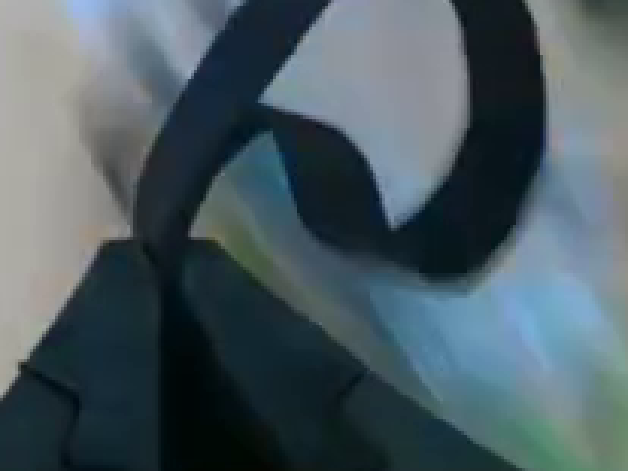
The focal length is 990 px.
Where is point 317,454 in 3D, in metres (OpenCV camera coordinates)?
(0.000, 0.014, 0.067)

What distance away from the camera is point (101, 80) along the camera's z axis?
0.336m

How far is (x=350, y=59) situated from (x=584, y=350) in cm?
12.0

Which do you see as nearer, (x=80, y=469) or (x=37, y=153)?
(x=80, y=469)

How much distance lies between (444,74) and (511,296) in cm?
8.3

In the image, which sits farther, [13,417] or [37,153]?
[37,153]

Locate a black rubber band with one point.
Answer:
[383, 126]

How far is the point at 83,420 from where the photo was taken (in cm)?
6.7

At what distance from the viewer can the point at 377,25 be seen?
362mm

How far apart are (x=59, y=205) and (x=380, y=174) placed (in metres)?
0.104

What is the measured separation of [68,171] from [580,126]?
0.169m

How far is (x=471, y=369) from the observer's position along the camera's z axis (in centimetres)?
30.0

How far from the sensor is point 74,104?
1.080ft

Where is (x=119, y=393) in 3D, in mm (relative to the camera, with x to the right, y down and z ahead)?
(-14, 11, 71)

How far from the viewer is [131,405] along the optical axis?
70mm

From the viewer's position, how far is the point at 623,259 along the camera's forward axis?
0.325 metres

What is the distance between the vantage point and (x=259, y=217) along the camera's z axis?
316mm
